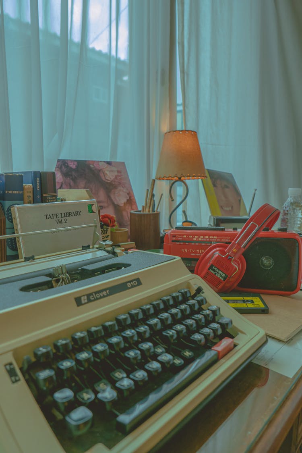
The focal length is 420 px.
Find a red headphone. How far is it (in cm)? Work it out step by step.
Pixel: (230, 255)
Endpoints: (207, 282), (273, 206)
Size in the image = √((273 - 207)² + (282 - 206)²) = 101 px
Actual size ≈ 19.0 cm
Distance from the camera = focal length · actual size / size in the image = 420 · 19.0 / 101 = 79.0 cm
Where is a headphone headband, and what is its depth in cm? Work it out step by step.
Pixel: (253, 229)
Endpoints: (229, 254), (274, 207)
Size in the image = √((274 - 229)² + (254 - 207)²) = 65 px
Actual size ≈ 11.9 cm
Distance from the camera = focal length · actual size / size in the image = 420 · 11.9 / 65 = 76.9 cm
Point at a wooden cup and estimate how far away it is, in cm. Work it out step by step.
Pixel: (145, 229)
Endpoints: (140, 210), (149, 249)
Size in the image = √((149 - 140)² + (249 - 210)²) = 40 px
Actual size ≈ 10.7 cm
Distance from the camera = focal length · actual size / size in the image = 420 · 10.7 / 40 = 112.3 cm
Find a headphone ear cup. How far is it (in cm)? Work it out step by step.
Pixel: (220, 269)
Endpoints: (200, 256), (239, 281)
Size in the image = √((239 - 200)² + (281 - 256)²) = 46 px
Actual size ≈ 8.8 cm
Distance from the camera = focal length · actual size / size in the image = 420 · 8.8 / 46 = 80.3 cm
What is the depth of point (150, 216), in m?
1.098
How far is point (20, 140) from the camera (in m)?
1.027
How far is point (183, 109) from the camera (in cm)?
157.0
